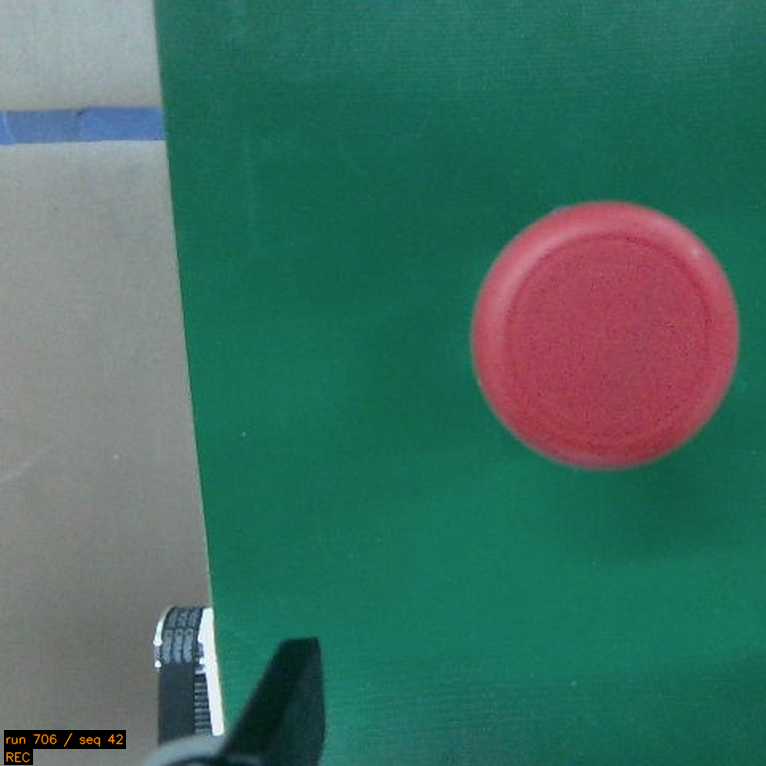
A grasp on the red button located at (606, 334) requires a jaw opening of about 2 in.
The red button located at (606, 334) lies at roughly 6 in from the camera.
